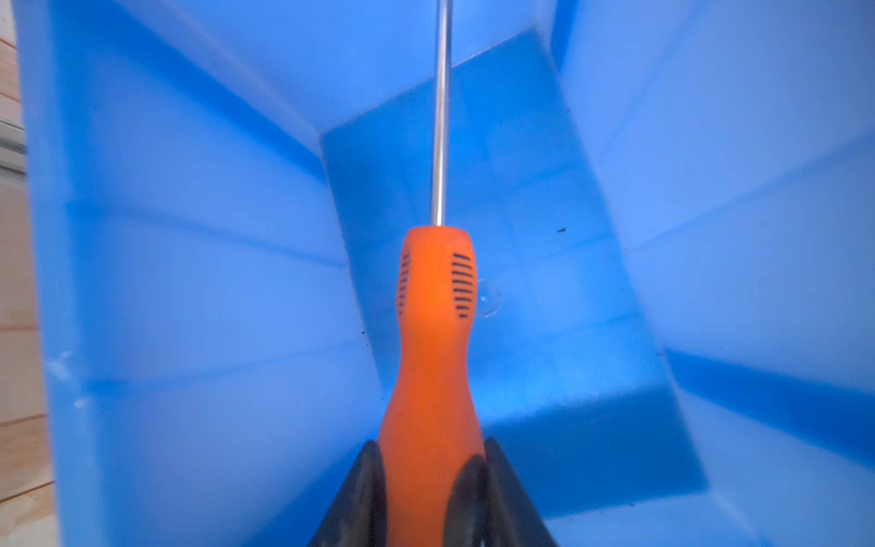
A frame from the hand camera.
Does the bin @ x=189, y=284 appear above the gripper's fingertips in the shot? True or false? True.
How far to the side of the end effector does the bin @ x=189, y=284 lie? Left: 6.9 centimetres.
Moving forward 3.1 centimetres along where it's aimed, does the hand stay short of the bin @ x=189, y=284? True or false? False.
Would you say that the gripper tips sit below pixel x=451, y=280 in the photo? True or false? True.
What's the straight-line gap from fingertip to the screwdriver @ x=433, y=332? 4.0 centimetres.
